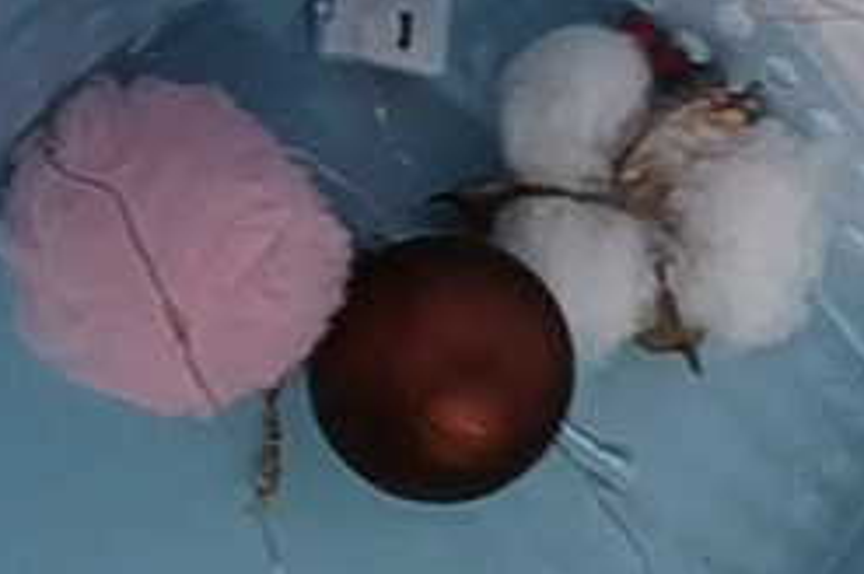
Q: Placing a thin print of this photo face up on a lightbox and looking down, which side would the pink pompom appear on: left or right?
[A] right [B] left
A: [B] left
Q: Loading items starting from the right side of the image, is the dark red ball loaded after or before the pink pompom?
[A] before [B] after
A: [A] before
